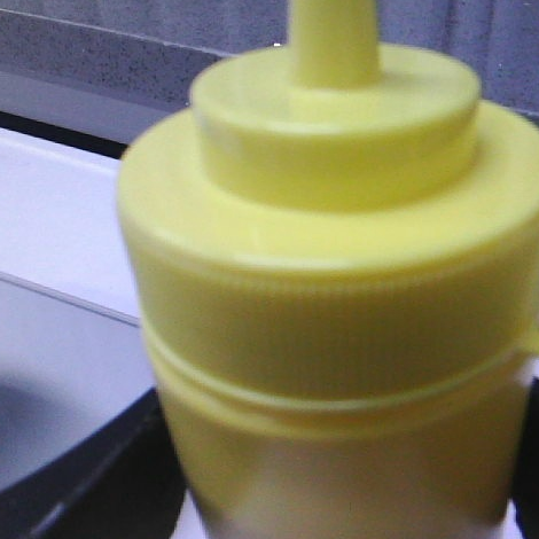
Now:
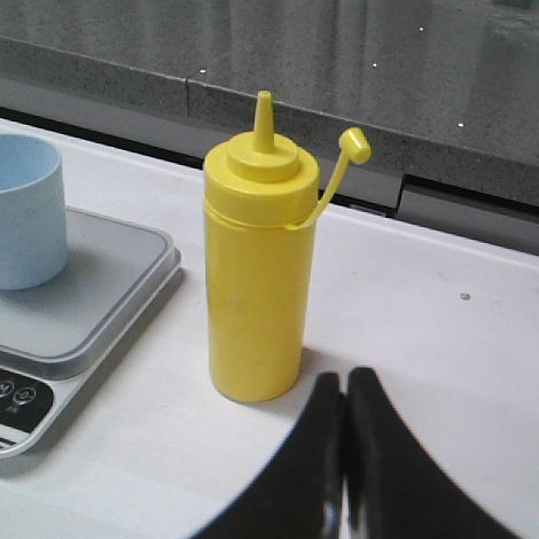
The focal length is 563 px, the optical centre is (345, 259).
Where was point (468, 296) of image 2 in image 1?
out of view
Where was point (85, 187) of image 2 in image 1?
[92, 233]
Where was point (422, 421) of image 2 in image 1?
out of view
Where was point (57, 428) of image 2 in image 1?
out of view
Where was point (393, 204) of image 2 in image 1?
out of view
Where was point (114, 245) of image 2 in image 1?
[85, 373]
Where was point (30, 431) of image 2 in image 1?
out of view
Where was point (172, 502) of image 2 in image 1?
out of view
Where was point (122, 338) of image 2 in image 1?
out of view
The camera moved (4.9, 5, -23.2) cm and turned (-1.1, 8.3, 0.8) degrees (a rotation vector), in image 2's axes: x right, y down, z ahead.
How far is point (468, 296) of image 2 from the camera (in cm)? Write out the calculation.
Match in image 1: out of view, so can't triangulate
Estimated depth ≈ 49.5 cm
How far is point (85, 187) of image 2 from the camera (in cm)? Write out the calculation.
Match in image 1: (92, 233)
Lens distortion: small
With the camera's turn undone = (92, 233) rotated by (1.1, -8.3, -0.8) degrees = (-14, 224)
Parallax in x = -14 − 85 = -99 px
Pixels from centre = -14 − 345 = -359 px
Depth = (focal length × move right − pixels from centre × move ahead) / parallax = (563 × 4.9 − (-359) × (-23.2)) / (-99) = (2758.7 − 8328.8) / (-99) = -5570.1 / (-99) = 56.3 cm
